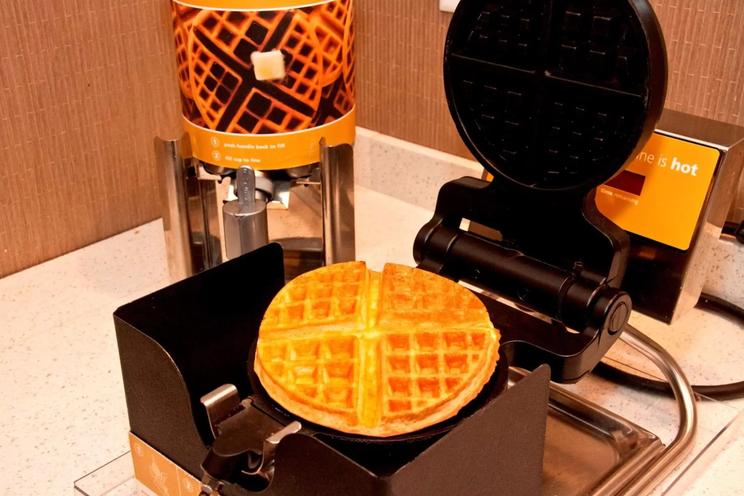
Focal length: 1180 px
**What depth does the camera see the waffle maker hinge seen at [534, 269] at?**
About 100 centimetres

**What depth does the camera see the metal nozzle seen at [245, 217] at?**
About 111 centimetres

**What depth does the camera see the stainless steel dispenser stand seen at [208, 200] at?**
About 128 centimetres

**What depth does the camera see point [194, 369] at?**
About 100 centimetres

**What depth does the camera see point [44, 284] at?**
About 133 centimetres

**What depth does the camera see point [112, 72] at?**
About 135 centimetres

